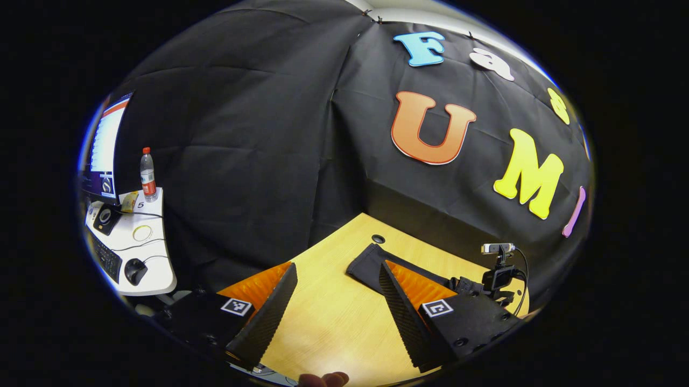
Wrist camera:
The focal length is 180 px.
| measured depth of point (354,205) | 80.7 cm |
| range to point (233,176) | 56.8 cm |
| camera range to point (409,91) | 52.2 cm |
